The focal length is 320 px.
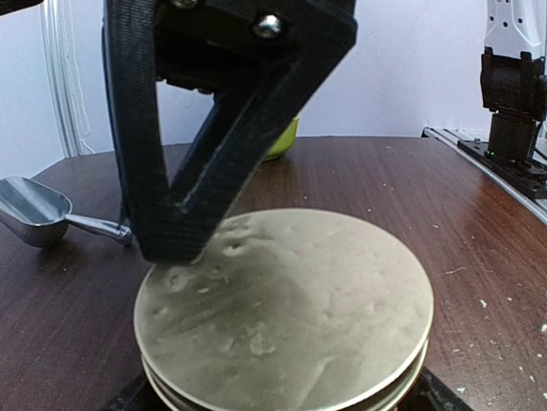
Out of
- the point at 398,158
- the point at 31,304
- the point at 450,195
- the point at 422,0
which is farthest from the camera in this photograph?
the point at 422,0

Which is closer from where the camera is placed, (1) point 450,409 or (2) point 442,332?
(1) point 450,409

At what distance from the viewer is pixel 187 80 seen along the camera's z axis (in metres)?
0.104

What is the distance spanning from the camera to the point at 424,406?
0.215 ft

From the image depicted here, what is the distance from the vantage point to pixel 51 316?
0.156 metres

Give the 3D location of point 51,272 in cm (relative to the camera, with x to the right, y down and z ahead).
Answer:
(-17.1, 4.9, 19.8)

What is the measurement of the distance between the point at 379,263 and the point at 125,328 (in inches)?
5.42

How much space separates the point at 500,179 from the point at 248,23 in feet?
1.195

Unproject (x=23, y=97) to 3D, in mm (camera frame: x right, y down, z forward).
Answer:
(-479, -211, 454)

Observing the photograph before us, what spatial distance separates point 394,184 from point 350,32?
0.259 meters

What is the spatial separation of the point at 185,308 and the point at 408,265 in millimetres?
60

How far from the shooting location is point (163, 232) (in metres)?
0.070

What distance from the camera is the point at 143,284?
80 millimetres

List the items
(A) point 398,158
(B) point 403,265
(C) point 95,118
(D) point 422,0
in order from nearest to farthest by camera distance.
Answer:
(B) point 403,265, (A) point 398,158, (D) point 422,0, (C) point 95,118

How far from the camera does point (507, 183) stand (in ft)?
0.971

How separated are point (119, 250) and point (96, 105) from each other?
0.478 meters

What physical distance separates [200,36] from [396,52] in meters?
0.524

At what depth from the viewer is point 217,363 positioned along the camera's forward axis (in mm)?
59

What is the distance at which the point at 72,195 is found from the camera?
13.55 inches

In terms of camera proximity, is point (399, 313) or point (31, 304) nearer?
point (399, 313)

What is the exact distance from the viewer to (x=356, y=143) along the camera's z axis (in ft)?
1.496

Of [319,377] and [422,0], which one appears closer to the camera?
[319,377]

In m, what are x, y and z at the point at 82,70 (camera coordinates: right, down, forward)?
(-0.390, -0.278, 0.529)
